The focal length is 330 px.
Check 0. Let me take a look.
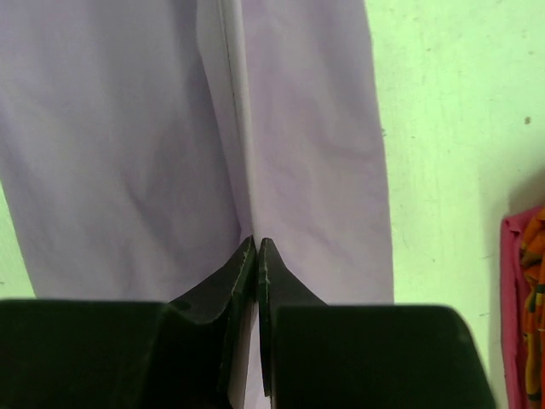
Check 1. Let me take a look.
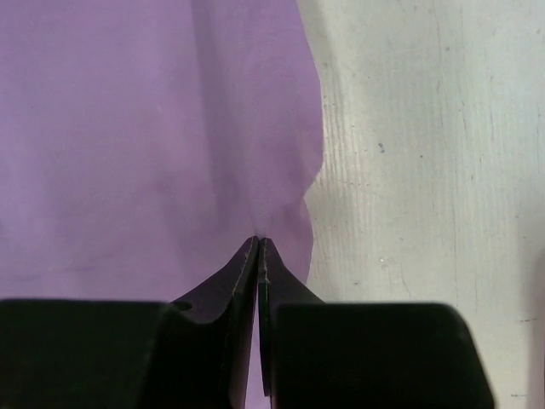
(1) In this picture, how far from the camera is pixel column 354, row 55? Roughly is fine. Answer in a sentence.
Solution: The distance from the camera to pixel column 354, row 55 comes out to 21 cm.
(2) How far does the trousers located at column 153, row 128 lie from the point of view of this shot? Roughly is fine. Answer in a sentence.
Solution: The camera sees the trousers located at column 153, row 128 at a depth of 22 cm.
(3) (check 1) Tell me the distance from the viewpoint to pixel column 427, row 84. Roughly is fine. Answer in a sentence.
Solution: Relative to the camera, pixel column 427, row 84 sits at a depth of 21 cm.
